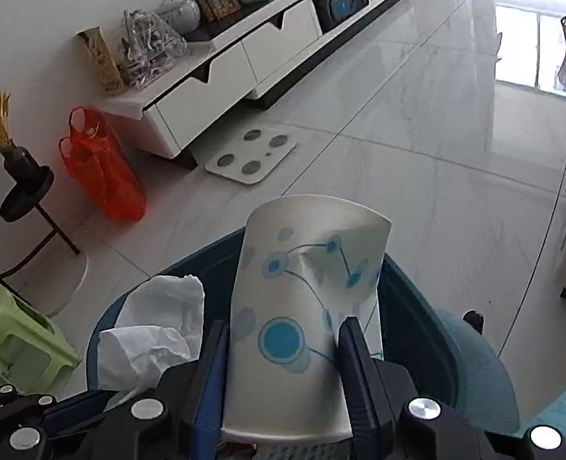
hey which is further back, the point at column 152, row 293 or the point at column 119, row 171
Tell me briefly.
I think the point at column 119, row 171.
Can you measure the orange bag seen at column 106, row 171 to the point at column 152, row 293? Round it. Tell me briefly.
About 4 ft.
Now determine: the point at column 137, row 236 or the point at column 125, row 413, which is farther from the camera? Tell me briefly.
The point at column 137, row 236, by depth.
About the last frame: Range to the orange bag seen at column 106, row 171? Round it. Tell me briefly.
It's roughly 4 ft from the lens.
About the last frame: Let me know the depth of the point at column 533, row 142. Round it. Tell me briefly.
About 4 ft from the camera.
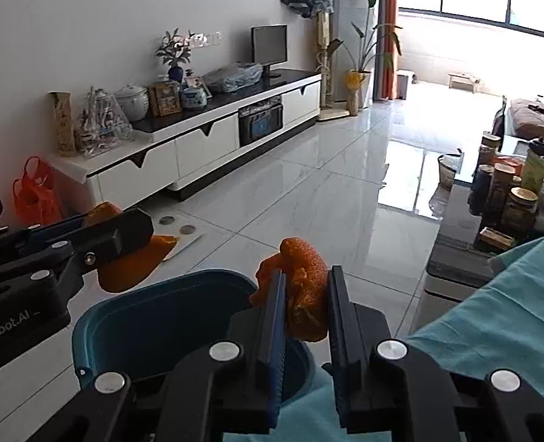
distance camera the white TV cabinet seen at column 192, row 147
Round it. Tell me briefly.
That's 6 ft.
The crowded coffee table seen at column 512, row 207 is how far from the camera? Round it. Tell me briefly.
I'd estimate 3 ft.
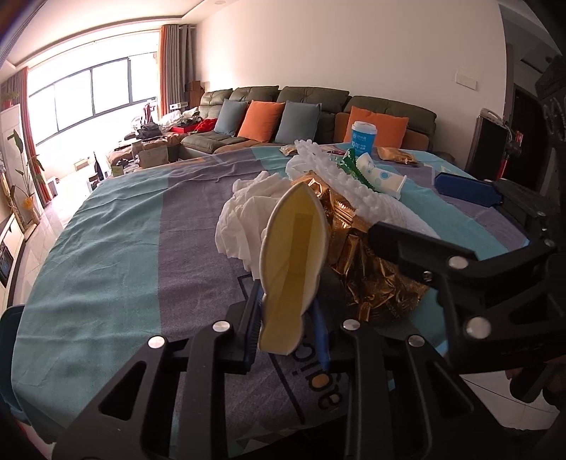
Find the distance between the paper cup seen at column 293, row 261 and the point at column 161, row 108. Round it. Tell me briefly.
Around 13 ft.
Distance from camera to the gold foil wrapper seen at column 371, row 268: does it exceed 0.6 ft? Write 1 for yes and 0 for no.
0
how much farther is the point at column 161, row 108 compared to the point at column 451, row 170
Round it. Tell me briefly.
About 7 ft.
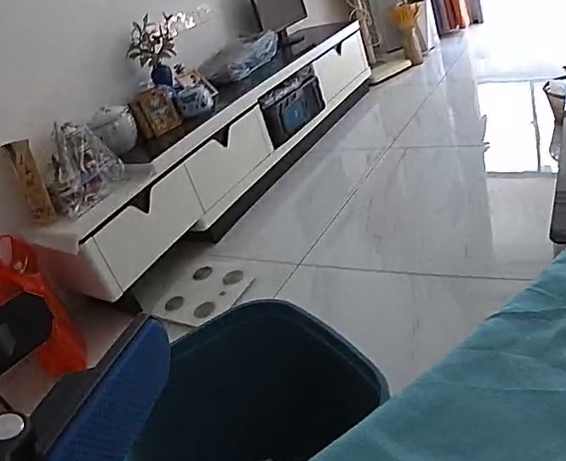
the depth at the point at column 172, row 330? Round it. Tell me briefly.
Estimated at 5 ft.
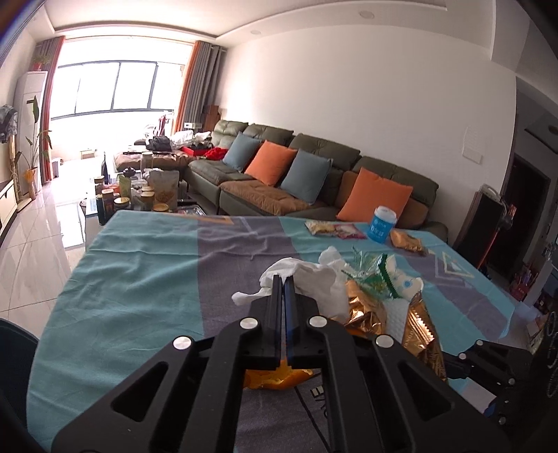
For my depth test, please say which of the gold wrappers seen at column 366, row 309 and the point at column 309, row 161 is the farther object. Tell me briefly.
It's the point at column 309, row 161.
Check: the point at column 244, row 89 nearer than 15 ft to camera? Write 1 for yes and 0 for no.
1
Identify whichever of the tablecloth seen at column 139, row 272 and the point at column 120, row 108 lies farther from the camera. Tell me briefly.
I'd go with the point at column 120, row 108.
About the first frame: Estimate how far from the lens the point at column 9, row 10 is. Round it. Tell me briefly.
Somewhere near 4 ft.
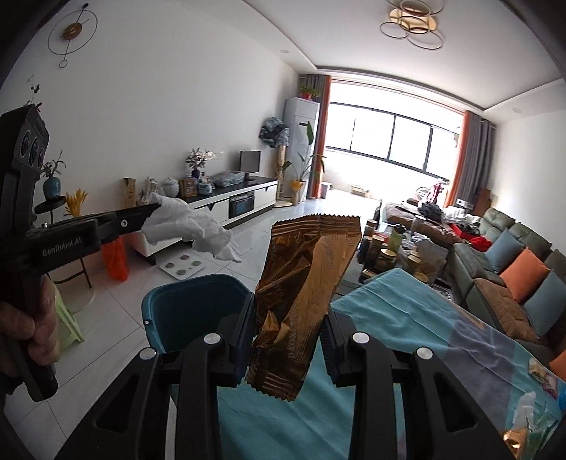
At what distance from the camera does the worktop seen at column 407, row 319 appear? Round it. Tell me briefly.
Roughly 1 ft.
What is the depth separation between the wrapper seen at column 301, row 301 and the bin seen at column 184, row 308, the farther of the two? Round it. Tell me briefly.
Looks like 1 ft.
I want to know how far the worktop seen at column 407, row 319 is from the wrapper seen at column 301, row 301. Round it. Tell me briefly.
Roughly 1 ft in a straight line.
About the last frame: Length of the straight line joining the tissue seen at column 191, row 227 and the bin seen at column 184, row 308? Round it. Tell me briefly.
1 ft
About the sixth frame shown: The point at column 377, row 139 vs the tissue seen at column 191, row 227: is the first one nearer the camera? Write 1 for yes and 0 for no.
0
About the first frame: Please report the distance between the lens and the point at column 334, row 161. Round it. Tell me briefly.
4 ft.
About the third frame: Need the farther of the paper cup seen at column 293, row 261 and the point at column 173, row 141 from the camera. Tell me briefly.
The point at column 173, row 141, I'd say.
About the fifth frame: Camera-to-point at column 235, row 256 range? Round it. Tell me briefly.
Its depth is about 1 ft.
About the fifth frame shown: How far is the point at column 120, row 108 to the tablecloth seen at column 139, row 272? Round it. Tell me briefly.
Around 16 ft.
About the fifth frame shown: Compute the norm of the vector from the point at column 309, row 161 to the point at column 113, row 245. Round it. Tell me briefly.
My estimate is 5 ft.
